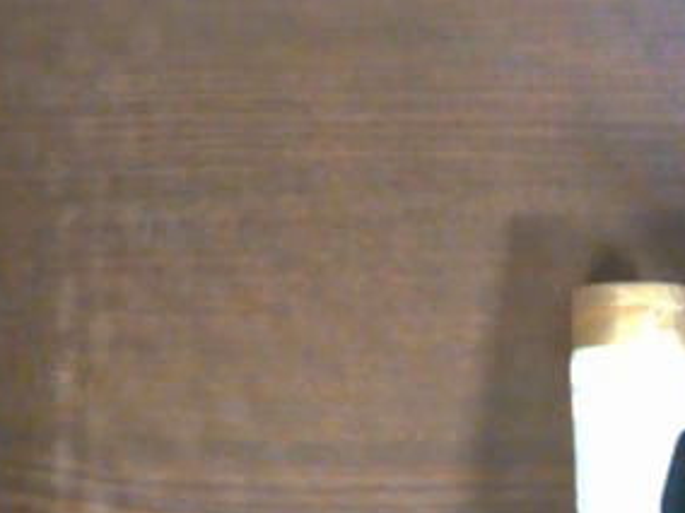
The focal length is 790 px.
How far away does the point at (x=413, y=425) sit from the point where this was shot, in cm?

37.2 centimeters

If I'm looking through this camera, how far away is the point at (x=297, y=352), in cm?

37.9 centimeters

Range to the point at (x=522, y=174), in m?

0.386 meters

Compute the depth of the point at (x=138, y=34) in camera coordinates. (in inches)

16.0 inches

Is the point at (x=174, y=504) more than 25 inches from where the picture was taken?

no

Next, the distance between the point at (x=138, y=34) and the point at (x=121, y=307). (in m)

0.146 meters

